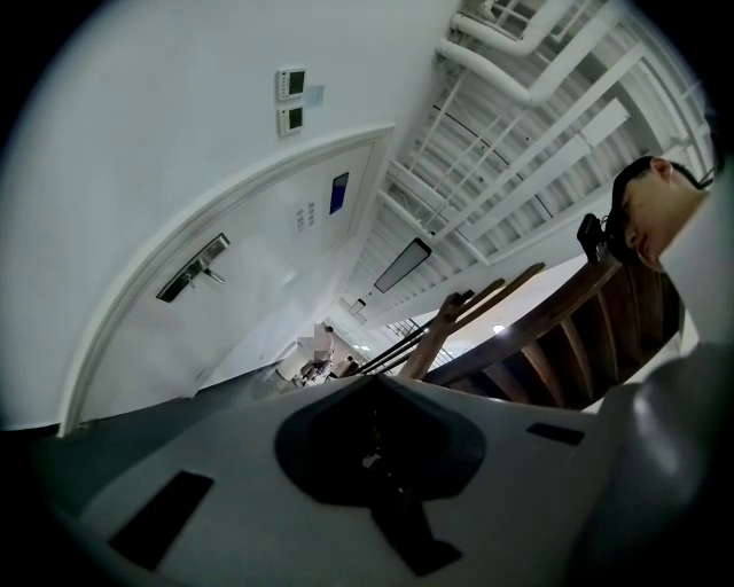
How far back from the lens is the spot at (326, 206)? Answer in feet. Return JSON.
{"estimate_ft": 3}
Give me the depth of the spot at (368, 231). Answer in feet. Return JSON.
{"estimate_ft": 7}
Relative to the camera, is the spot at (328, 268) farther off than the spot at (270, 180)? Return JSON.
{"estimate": true}
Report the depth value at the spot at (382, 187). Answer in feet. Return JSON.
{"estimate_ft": 4}
